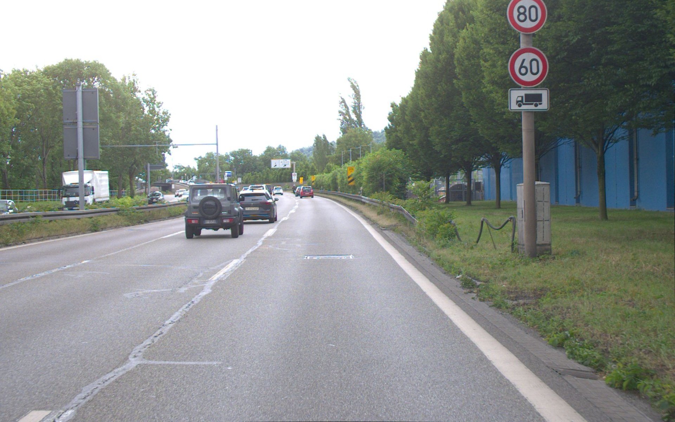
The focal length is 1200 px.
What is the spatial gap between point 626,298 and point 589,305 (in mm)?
819

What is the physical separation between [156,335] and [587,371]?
179 inches

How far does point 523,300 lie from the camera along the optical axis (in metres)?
16.3

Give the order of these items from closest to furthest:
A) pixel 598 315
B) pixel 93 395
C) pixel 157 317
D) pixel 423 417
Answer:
1. pixel 423 417
2. pixel 93 395
3. pixel 598 315
4. pixel 157 317

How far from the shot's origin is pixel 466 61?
55.2 m

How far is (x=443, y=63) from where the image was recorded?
66.7m

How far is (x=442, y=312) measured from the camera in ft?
49.8

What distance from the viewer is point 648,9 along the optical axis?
86.3 feet

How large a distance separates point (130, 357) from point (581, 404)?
14.1ft

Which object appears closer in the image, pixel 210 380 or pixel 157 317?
pixel 210 380

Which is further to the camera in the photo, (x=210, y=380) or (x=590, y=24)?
(x=590, y=24)

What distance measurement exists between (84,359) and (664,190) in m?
47.7

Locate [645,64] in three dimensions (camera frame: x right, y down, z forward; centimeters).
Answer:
(765, -347, 2967)

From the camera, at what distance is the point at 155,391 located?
29.8 feet

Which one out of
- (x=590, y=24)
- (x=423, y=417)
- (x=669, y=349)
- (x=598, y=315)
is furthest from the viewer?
(x=590, y=24)

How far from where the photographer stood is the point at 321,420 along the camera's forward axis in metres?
8.05

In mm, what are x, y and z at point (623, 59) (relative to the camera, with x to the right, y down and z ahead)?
(6651, -3372, 27797)

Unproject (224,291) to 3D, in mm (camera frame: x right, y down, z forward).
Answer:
(-1655, 1263, 18024)

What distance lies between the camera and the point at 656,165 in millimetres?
56645

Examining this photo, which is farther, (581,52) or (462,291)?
(581,52)

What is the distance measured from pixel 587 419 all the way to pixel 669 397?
0.79 meters

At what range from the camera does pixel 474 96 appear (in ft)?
180

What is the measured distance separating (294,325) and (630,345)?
4.08 m
